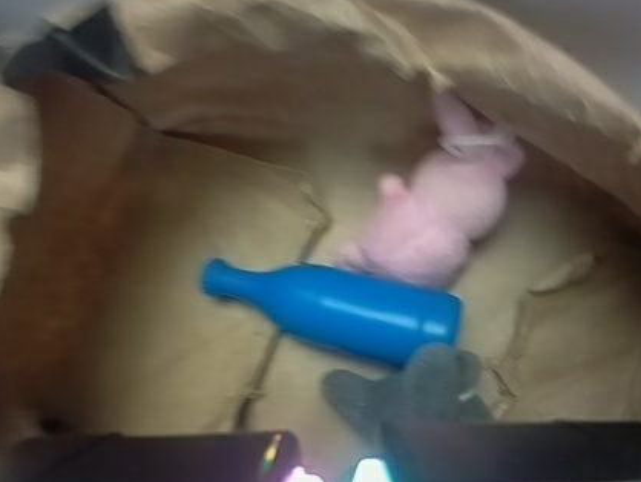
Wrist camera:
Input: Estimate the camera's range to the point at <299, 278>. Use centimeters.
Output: 21.3 cm
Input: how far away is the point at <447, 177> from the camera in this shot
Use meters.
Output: 0.198 m
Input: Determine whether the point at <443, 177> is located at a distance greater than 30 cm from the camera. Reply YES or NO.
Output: NO
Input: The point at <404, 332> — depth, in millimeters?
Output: 197 mm
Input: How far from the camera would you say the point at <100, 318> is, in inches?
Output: 9.4 in
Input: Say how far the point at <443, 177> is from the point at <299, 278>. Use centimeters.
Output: 7.1 cm
